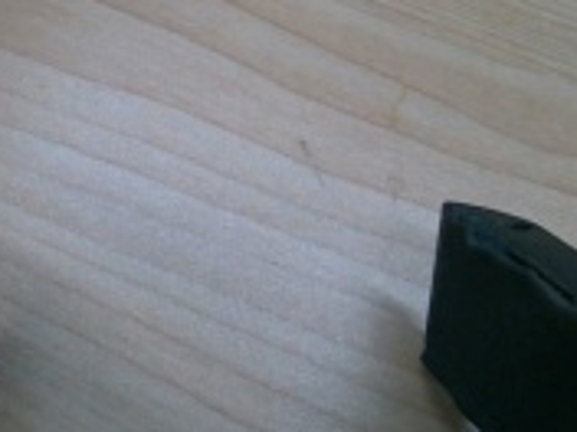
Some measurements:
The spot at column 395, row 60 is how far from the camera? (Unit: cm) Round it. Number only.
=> 14
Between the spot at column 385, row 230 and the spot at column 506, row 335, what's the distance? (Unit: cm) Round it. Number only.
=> 4
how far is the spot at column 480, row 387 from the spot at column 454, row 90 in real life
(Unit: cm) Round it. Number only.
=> 7
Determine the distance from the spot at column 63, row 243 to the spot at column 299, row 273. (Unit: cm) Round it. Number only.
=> 4
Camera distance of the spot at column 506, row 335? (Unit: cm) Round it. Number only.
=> 8
